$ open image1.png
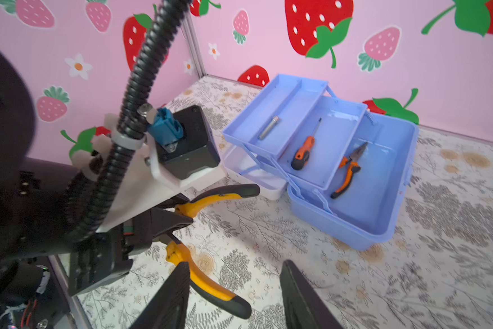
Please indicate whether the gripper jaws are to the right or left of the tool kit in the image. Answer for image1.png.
left
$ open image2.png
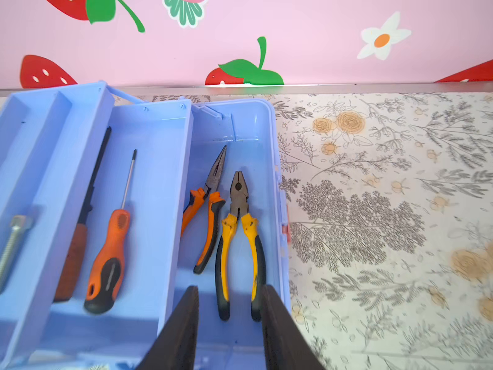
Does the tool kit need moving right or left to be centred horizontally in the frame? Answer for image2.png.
right
